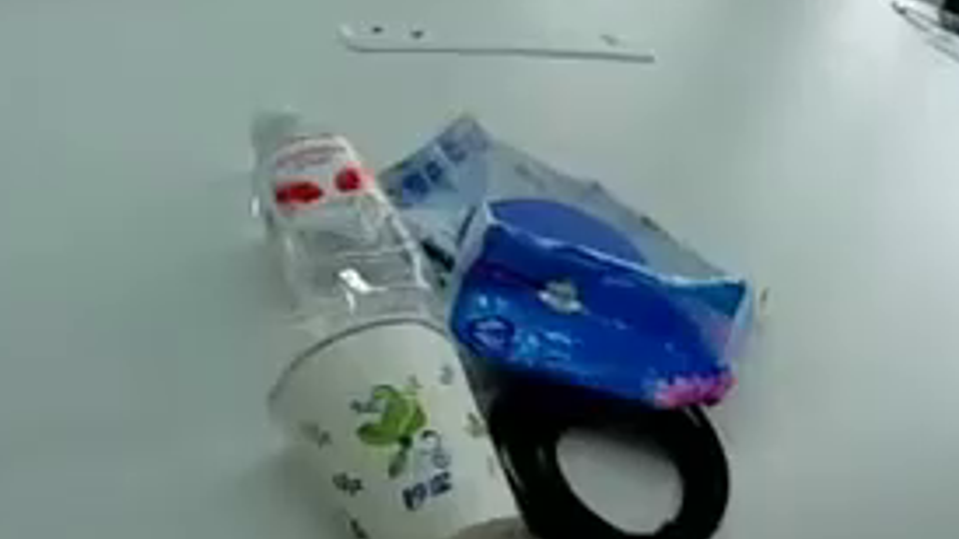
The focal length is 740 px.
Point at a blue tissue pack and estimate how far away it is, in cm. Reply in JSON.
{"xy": [572, 288], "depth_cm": 34.2}
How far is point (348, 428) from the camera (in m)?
0.23
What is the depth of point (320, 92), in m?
0.47
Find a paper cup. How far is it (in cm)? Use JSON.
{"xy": [379, 411], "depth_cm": 23.3}
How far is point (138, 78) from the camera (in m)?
0.44
